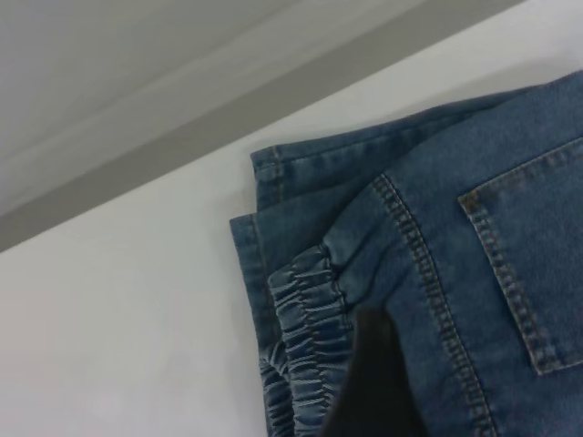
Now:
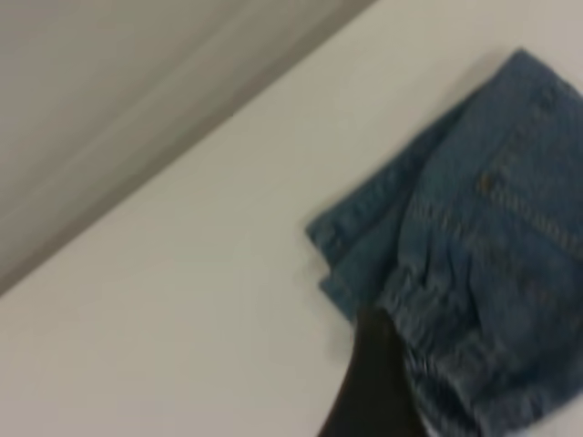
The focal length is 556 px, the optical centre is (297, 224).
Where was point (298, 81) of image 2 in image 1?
[547, 16]
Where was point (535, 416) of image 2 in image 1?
out of view
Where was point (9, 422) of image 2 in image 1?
[79, 368]
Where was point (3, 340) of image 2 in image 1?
[87, 264]
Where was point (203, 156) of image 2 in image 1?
[393, 89]
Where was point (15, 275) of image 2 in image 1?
[112, 185]
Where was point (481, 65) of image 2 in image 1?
out of view
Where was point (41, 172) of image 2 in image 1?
[181, 62]
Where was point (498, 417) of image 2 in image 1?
out of view
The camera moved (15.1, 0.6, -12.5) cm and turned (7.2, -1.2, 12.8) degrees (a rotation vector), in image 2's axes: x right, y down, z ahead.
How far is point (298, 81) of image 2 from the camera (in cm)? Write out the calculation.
Same point in image 1: (547, 16)
Lens distortion: small
Without the rotation = (547, 16) rotated by (-7.2, 1.2, -12.8) degrees = (507, 42)
Shift in x = 507 - 298 = 209 px
Pixels from centre = 507 - 297 = 210 px
Depth = (focal length × move right - pixels from centre × move ahead) / shift = (556 × 15.1 - 210 × (-12.5)) / 209 = (8395.6 - (-2625)) / 209 = 11020.6 / 209 = 52.7 cm
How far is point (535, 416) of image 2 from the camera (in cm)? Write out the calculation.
Same point in image 1: out of view, so can't triangulate
Estimated depth ≈ 39.1 cm
